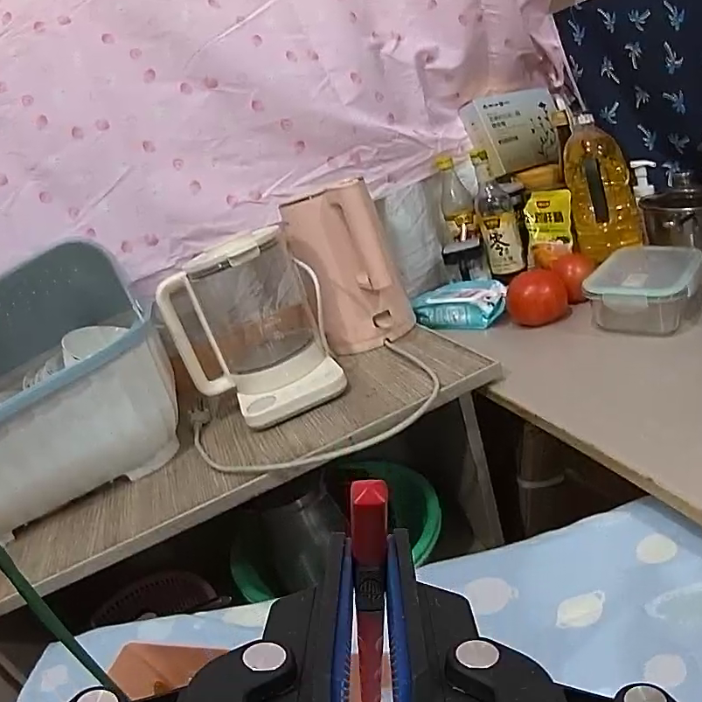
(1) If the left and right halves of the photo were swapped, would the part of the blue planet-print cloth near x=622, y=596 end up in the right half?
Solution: No
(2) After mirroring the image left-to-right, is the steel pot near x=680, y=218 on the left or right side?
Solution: Left
